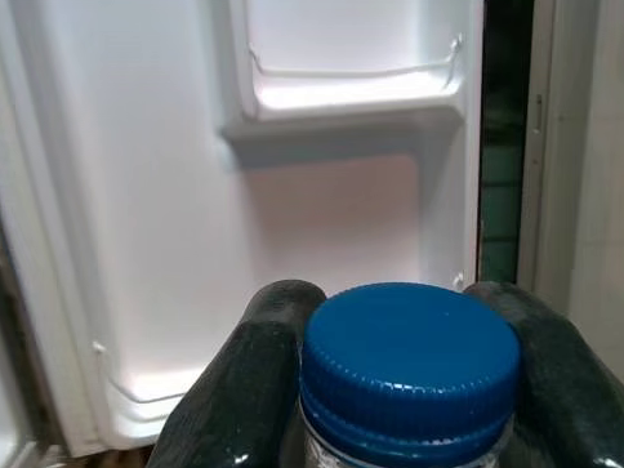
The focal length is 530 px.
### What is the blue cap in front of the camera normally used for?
It is used to close a bottle so the contents don't spill.

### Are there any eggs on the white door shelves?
No, there are no eggs on the shelves.

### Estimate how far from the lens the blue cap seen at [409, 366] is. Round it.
6 centimetres

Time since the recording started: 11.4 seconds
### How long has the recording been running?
11.4 seconds

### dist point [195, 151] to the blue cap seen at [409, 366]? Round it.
36 centimetres

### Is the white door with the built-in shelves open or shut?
The white door is open.

